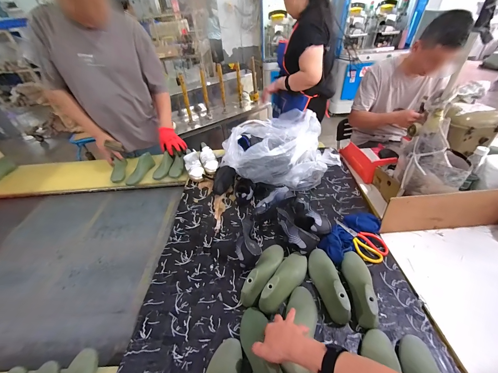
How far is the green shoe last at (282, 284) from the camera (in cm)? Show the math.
Edge pixels: (305, 256), (263, 312)
Physical size across the view ≈ 20.3 cm
Size in pixels = sqrt((305 - 263)^2 + (312 - 256)^2) = 70 px
Focal length ≈ 220 px
Depth = focal length * physical size / size in pixels = 220 * 20.3 / 70 = 63.8 cm
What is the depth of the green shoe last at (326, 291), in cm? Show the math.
Edge pixels: (311, 251), (348, 322)
Physical size across the view ≈ 22.7 cm
Size in pixels = sqrt((348 - 311)^2 + (322 - 251)^2) = 80 px
Depth = focal length * physical size / size in pixels = 220 * 22.7 / 80 = 62.4 cm
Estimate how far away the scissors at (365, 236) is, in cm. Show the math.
Edge pixels: (349, 214), (382, 262)
Physical size across the view ≈ 19.7 cm
Size in pixels = sqrt((382 - 349)^2 + (262 - 214)^2) = 58 px
Depth = focal length * physical size / size in pixels = 220 * 19.7 / 58 = 74.7 cm
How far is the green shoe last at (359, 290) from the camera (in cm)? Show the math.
Edge pixels: (349, 251), (373, 328)
Physical size across the view ≈ 22.2 cm
Size in pixels = sqrt((373 - 349)^2 + (328 - 251)^2) = 81 px
Depth = focal length * physical size / size in pixels = 220 * 22.2 / 81 = 60.3 cm
